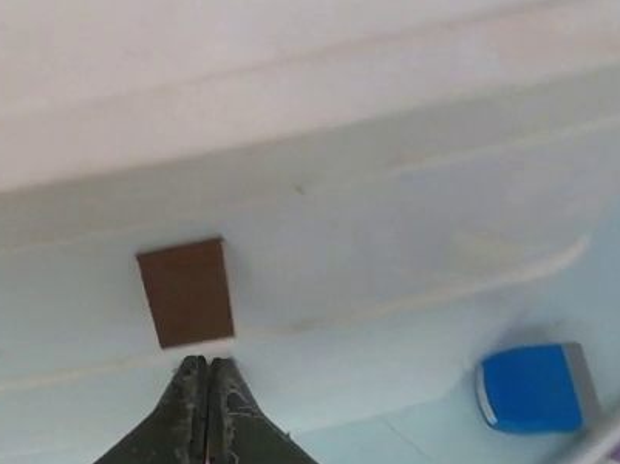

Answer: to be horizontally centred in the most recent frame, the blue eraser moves left.
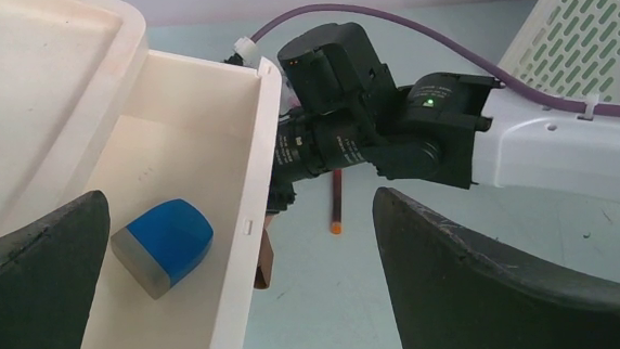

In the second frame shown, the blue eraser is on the left.
